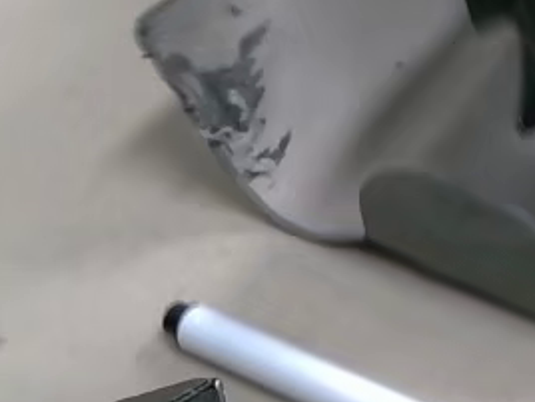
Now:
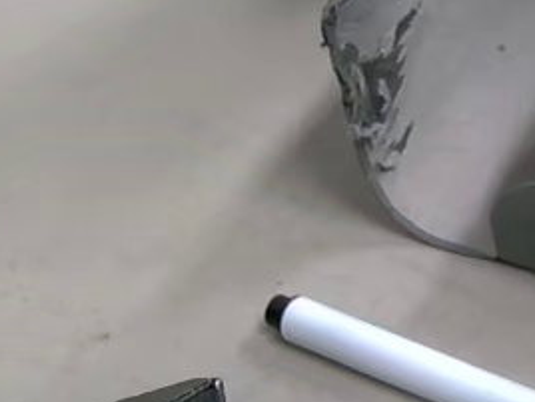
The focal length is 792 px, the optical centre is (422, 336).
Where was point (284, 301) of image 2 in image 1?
[182, 308]
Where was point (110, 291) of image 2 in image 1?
[6, 292]
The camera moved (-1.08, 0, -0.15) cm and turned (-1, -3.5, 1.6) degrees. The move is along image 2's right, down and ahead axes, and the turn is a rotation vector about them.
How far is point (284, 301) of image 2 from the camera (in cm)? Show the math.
In image 1: (182, 308)
Lens distortion: small
Without the rotation = (182, 308) rotated by (1, 3.5, -1.6) degrees = (233, 301)
Disparity in x = 233 - 284 = -51 px
Pixels from centre = 233 - 422 = -189 px
Depth = (focal length × move right - pixels from centre × move ahead) / disparity = (792 × (-1.08) - (-189) × (-0.15)) / (-51) = (-855.36 - 28.35) / (-51) = -883.71 / (-51) = 17.3 cm
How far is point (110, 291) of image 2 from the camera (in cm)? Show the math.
In image 1: (6, 292)
Lens distortion: small
Without the rotation = (6, 292) rotated by (1, 3.5, -1.6) degrees = (64, 290)
Disparity in x = 64 - 110 = -46 px
Pixels from centre = 64 - 422 = -358 px
Depth = (focal length × move right - pixels from centre × move ahead) / disparity = (792 × (-1.08) - (-358) × (-0.15)) / (-46) = (-855.36 - 53.7) / (-46) = -909.06 / (-46) = 19.8 cm
